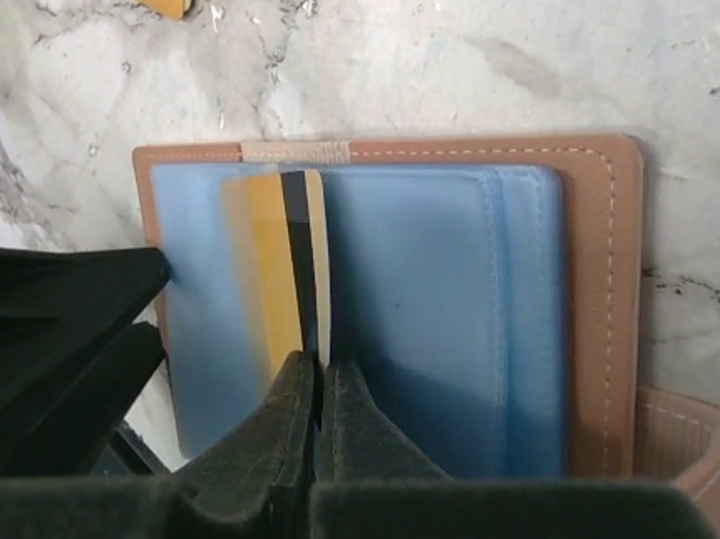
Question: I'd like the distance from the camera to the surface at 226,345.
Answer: Depth: 19.0 centimeters.

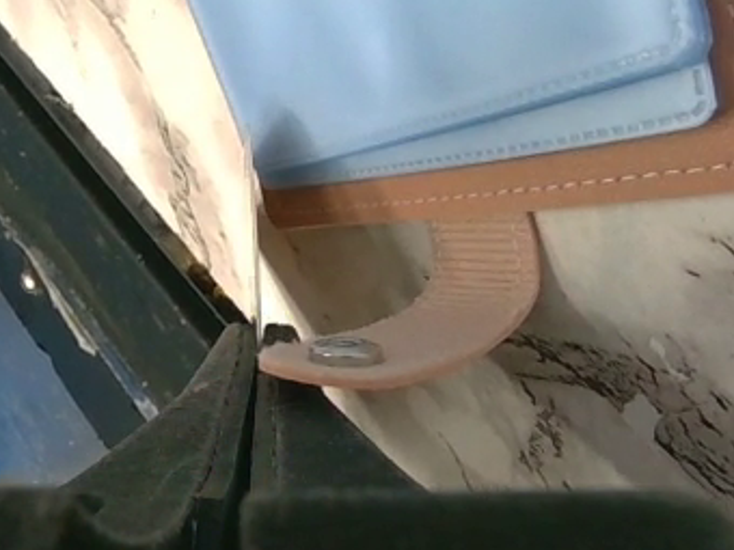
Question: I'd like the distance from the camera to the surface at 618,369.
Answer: Depth: 13.2 centimeters.

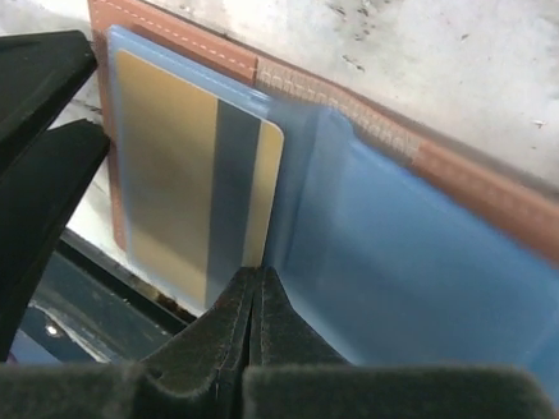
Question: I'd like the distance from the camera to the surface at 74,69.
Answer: Depth: 13.2 centimeters.

